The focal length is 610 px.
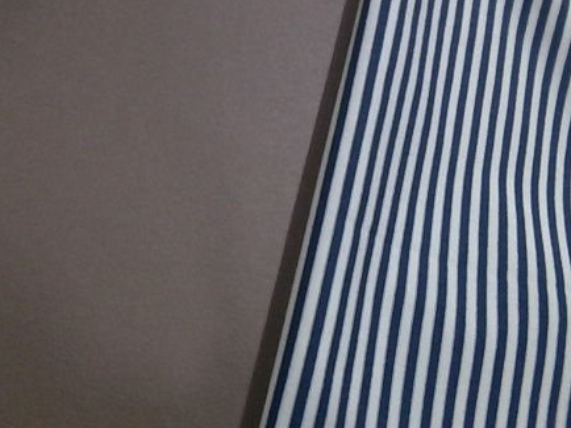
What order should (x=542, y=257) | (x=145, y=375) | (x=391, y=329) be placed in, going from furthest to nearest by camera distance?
(x=542, y=257) > (x=391, y=329) > (x=145, y=375)

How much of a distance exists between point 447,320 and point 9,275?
0.12 metres

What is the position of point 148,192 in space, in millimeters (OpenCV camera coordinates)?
(-38, -6, 169)

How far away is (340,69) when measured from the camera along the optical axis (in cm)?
19.9

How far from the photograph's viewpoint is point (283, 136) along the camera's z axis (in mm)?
187

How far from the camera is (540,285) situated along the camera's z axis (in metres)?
0.20

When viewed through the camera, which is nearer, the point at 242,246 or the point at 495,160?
the point at 242,246

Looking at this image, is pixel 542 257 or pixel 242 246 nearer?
pixel 242 246

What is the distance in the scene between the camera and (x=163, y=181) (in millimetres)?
171

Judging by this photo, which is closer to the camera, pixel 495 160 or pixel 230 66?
pixel 230 66

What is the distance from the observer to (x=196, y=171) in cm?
17.5

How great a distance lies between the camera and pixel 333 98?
0.20m

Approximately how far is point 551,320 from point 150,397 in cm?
12.7

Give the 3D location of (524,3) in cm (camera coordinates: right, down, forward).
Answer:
(8.6, -7.6, 22.9)

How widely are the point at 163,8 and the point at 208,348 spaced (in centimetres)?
10.0

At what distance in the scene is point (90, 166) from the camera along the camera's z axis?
166mm

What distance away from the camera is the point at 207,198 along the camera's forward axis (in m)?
0.17

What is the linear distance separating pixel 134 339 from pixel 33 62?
0.08 meters

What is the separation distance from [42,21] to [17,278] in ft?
0.23

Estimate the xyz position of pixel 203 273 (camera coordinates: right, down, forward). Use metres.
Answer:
(-0.023, 0.016, 0.169)

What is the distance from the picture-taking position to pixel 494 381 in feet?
0.61

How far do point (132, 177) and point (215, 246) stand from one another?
3.0 cm

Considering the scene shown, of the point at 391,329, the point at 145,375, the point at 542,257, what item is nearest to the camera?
the point at 145,375
